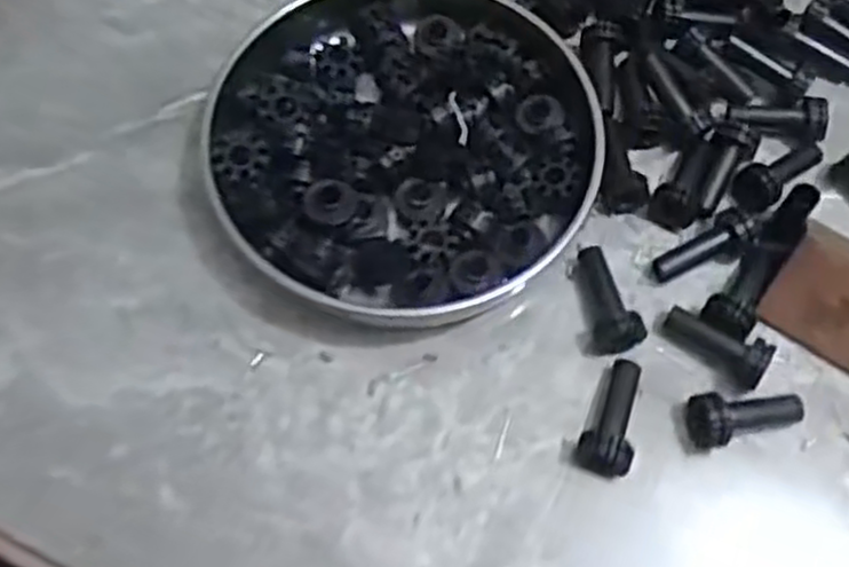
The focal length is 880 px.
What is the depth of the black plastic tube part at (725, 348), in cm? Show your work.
Edges: (662, 323), (766, 370)
Actual span ≈ 3.9 cm
Span in the image = √((766 - 662)² + (370 - 323)²) = 114 px
Depth = focal length × actual span / span in the image = 880 × 3.9 / 114 = 30.1 cm
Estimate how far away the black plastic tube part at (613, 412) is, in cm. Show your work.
Edges: (634, 362), (597, 473)
Actual span ≈ 3.9 cm
Span in the image = √((634 - 597)² + (473 - 362)²) = 117 px
Depth = focal length × actual span / span in the image = 880 × 3.9 / 117 = 29.3 cm
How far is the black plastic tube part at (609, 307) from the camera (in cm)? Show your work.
Edges: (598, 246), (621, 353)
Actual span ≈ 3.9 cm
Span in the image = √((621 - 598)² + (353 - 246)²) = 109 px
Depth = focal length × actual span / span in the image = 880 × 3.9 / 109 = 31.5 cm
